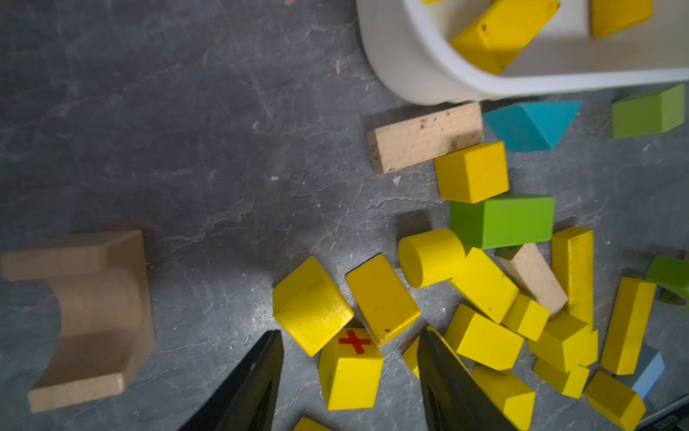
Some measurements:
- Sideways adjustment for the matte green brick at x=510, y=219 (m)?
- Right by 0.102 meters
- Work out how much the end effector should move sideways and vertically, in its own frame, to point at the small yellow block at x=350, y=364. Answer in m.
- Right by 0.001 meters, then down by 0.040 meters
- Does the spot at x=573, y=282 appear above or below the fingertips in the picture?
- Above
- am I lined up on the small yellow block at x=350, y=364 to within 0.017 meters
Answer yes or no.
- No
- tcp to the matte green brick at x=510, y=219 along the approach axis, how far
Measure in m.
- 0.069 meters
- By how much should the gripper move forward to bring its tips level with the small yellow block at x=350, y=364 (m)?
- 0.018 meters
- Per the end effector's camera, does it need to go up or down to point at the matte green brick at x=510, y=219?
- Up
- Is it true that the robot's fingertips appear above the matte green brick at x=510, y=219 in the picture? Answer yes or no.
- No
